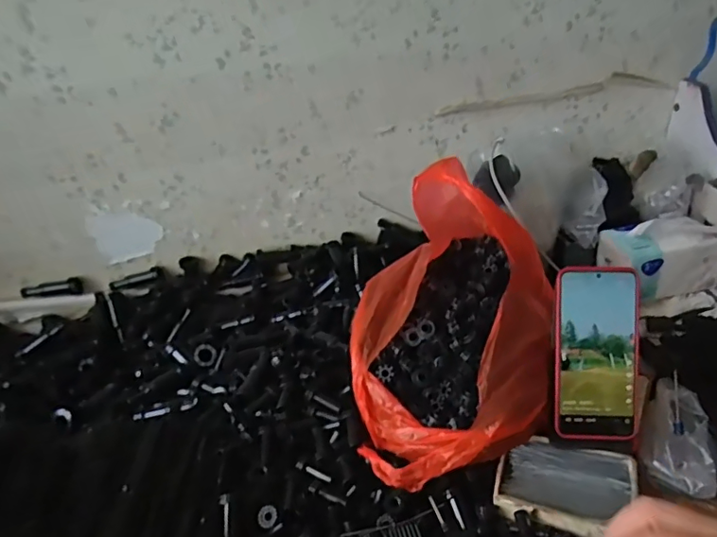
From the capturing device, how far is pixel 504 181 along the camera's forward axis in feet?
2.210

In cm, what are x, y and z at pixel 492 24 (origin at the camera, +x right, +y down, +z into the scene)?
(17.8, -31.4, 71.1)

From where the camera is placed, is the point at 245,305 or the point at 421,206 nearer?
the point at 421,206

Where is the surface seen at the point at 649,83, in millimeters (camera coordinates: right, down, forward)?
(443, -281, 783)

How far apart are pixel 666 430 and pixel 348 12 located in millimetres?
592

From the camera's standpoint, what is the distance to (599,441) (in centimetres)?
46.8

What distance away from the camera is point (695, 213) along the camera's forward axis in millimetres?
760

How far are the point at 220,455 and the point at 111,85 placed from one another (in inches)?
17.00

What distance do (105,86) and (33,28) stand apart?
7.4 cm

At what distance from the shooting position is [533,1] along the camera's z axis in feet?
2.300

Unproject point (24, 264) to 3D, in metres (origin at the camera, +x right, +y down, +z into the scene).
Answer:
(-0.415, 0.001, 0.764)

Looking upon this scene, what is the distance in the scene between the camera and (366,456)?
0.477 m

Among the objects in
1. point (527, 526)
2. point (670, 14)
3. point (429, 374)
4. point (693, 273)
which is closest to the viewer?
point (527, 526)

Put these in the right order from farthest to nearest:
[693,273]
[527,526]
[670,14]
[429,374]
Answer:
[670,14], [693,273], [429,374], [527,526]

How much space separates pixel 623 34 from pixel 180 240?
678 mm

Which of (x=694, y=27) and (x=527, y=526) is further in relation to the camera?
(x=694, y=27)

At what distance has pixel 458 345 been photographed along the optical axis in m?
0.522

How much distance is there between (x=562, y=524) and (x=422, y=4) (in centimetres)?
60.8

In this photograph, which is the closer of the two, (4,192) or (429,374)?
(429,374)

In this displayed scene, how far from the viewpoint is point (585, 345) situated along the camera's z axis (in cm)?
47.6

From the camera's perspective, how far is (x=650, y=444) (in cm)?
48.3

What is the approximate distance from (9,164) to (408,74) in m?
0.477

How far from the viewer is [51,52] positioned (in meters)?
0.650
